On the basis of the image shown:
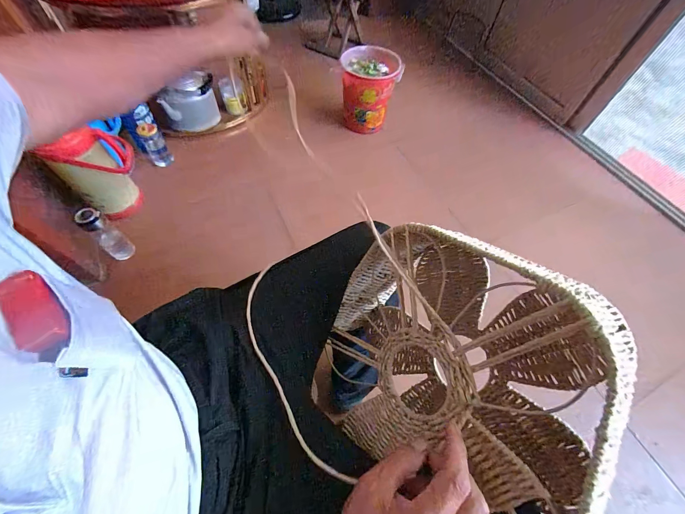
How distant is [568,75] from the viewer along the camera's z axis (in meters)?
1.31

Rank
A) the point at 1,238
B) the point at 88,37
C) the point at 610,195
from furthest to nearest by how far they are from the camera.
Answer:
the point at 610,195, the point at 88,37, the point at 1,238

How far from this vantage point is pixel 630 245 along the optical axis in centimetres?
116.4

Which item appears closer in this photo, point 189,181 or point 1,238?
point 1,238

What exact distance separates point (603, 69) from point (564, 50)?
17.5cm

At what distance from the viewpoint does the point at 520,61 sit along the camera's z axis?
140.4cm

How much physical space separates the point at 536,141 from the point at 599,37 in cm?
41.8

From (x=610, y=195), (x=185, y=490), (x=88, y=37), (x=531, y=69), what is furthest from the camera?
(x=531, y=69)

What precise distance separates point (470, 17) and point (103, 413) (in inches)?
79.48

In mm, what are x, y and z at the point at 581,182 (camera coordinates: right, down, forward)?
(1076, -334, 1325)

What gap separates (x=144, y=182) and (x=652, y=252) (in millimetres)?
1938

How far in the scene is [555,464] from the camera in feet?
1.07

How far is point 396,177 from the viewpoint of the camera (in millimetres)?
1501

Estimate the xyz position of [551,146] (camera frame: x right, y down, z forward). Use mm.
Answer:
(1007, -532, 1421)

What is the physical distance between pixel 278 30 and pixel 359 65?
104.7cm

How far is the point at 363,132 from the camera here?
1.33 m

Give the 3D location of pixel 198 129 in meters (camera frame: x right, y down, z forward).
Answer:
(-0.572, -0.508, 1.172)

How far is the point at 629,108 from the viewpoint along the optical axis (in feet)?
5.52

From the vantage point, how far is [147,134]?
40.47 inches

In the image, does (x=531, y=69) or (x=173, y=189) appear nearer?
(x=173, y=189)

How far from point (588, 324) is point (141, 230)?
1.24 meters

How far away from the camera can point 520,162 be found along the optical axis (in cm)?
150.4
